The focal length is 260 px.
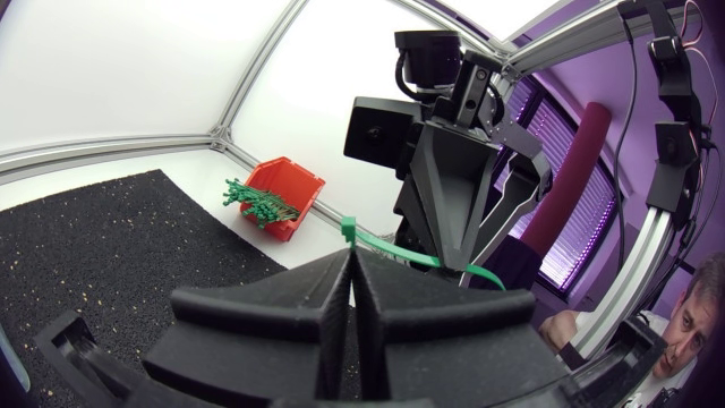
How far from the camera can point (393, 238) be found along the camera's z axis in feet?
2.661

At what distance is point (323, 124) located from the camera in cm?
79.2

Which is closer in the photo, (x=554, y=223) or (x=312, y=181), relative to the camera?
(x=312, y=181)

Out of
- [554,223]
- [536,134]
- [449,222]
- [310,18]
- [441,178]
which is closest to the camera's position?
[449,222]

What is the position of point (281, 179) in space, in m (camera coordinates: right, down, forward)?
(-0.199, -0.016, 0.707)

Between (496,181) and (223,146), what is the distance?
98.58 inches

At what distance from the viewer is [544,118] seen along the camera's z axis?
2231mm

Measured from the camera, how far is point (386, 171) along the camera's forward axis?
0.803 meters

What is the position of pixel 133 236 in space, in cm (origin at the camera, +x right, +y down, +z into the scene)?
(-32.1, 7.5, 27.0)

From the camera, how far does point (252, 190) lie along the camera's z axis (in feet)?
1.624

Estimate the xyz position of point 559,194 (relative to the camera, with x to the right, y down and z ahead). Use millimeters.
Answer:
(1919, 85, 1816)

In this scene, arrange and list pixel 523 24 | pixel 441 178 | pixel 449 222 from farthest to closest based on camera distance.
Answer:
pixel 523 24 > pixel 441 178 > pixel 449 222

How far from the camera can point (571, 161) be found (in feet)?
5.923

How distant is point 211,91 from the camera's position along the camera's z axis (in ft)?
2.159

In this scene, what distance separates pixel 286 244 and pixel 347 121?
1.389ft

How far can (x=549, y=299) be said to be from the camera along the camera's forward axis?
8.167 ft

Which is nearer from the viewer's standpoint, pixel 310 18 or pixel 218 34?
pixel 218 34

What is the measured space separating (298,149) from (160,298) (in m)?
0.643

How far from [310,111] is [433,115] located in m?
0.687

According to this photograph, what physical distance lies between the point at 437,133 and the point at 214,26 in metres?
0.654

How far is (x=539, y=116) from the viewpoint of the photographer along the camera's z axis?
2.235 meters

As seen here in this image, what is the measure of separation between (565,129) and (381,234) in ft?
9.484

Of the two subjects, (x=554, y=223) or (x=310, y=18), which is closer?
(x=310, y=18)
